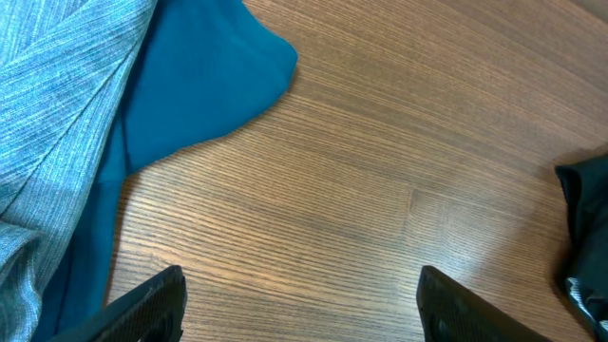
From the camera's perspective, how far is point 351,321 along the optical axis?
209mm

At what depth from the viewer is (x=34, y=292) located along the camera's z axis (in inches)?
5.01

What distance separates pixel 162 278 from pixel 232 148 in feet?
0.430

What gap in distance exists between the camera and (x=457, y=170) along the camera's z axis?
0.261m

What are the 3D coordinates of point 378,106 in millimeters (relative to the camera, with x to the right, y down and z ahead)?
(59, -52, 247)

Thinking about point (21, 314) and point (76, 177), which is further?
point (76, 177)

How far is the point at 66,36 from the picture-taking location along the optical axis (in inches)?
5.89

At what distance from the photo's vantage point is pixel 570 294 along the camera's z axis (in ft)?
0.892

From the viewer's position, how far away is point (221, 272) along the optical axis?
189 mm

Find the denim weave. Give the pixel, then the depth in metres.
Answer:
(47, 113), 0.143 metres

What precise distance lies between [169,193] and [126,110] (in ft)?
0.174

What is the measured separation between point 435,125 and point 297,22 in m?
0.142

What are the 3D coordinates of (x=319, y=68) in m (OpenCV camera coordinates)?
(0.011, -0.079, 0.236)

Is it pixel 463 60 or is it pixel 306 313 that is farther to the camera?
pixel 463 60

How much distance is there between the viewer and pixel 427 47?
275 mm

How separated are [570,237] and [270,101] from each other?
308mm

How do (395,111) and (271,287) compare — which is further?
(395,111)

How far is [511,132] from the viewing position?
28.9cm
